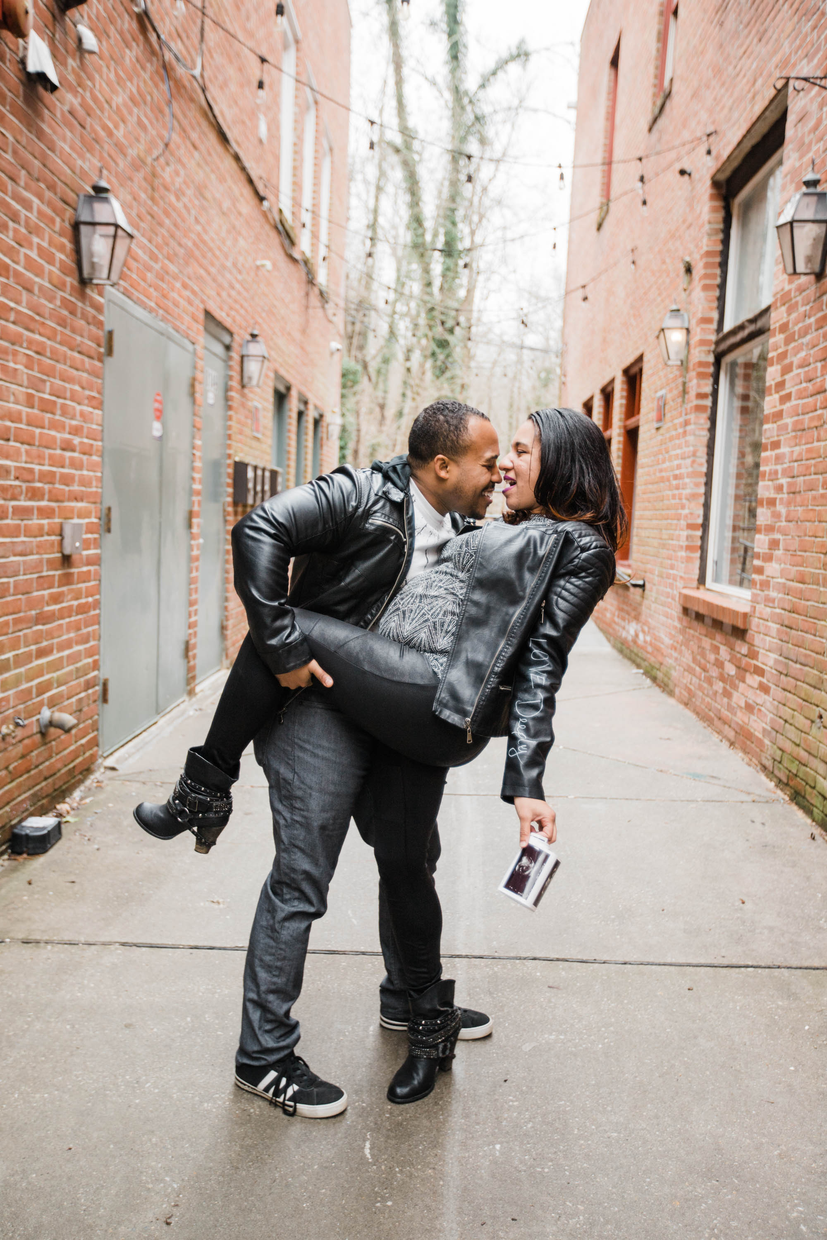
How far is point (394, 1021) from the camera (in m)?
2.701
